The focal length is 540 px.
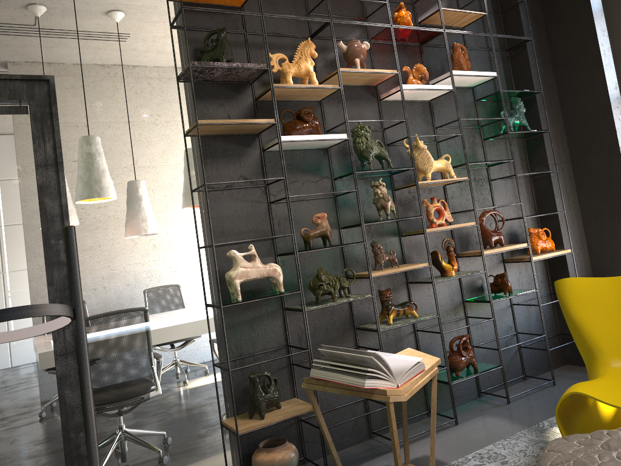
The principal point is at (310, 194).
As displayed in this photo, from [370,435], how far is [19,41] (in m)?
3.17

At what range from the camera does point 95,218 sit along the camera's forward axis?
296 centimetres

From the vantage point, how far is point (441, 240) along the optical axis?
13.3ft

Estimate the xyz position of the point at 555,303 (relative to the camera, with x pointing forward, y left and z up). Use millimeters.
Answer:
(4547, -2074, -923)

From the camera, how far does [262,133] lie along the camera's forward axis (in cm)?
346

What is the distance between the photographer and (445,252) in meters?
4.05

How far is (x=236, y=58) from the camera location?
11.3 ft

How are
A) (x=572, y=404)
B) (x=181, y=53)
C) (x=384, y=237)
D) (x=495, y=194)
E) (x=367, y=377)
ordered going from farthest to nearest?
(x=495, y=194)
(x=384, y=237)
(x=181, y=53)
(x=572, y=404)
(x=367, y=377)

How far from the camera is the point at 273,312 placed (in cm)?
331

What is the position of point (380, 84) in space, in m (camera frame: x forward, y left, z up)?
(3.99, -0.52, 0.81)

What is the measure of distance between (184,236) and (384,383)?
141 centimetres

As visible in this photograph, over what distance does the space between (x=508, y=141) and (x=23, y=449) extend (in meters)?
4.03

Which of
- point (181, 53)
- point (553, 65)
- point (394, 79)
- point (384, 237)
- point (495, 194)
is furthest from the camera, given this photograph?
point (553, 65)

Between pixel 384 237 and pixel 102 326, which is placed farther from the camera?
pixel 384 237

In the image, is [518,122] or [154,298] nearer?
[154,298]

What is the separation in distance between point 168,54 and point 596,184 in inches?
139

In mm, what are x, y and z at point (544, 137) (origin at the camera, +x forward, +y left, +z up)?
(4521, -1976, 477)

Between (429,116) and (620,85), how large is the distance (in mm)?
1540

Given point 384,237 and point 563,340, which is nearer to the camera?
point 384,237

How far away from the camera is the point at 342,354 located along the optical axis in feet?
9.00

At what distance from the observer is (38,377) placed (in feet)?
8.99

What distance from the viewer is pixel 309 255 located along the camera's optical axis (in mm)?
3489

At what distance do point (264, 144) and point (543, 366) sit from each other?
9.61 feet
